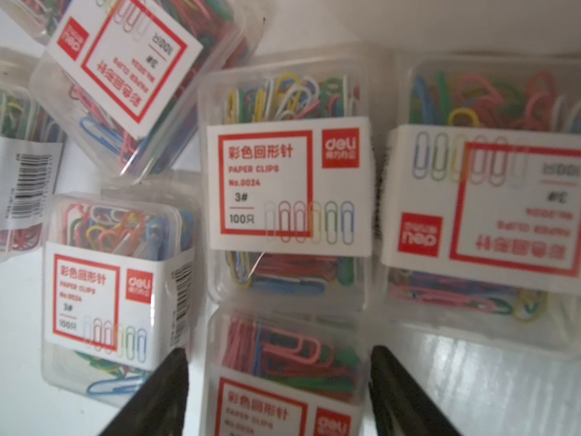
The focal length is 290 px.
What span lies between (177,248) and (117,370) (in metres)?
0.05

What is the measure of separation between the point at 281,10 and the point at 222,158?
5.4cm

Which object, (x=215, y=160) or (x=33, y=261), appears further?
(x=33, y=261)

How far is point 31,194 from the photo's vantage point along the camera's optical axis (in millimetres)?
114

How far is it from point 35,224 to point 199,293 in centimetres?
7.7

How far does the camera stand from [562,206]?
0.07 m

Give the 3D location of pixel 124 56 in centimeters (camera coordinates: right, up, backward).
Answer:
(-5.5, 5.0, -9.1)

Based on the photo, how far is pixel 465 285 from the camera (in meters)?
0.08

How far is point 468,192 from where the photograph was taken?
0.08 meters

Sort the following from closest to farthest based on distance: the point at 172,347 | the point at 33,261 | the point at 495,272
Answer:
1. the point at 495,272
2. the point at 172,347
3. the point at 33,261

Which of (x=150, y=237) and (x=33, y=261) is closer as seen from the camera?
(x=150, y=237)

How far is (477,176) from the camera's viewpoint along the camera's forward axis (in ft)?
0.25

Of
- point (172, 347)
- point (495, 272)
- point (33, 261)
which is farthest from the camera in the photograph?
point (33, 261)

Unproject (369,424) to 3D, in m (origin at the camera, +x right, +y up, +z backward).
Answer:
(0.028, -0.068, -0.110)

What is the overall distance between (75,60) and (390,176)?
108 millimetres

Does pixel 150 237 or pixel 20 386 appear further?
pixel 20 386

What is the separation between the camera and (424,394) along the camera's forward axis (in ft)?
0.26

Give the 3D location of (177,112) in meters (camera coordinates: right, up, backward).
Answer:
(-0.037, 0.032, -0.093)

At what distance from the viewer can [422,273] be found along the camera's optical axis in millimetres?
84

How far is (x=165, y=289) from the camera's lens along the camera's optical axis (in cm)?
9.8

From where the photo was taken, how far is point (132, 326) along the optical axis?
9.8cm

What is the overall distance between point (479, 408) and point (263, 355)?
0.07 metres

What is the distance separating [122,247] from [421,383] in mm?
111
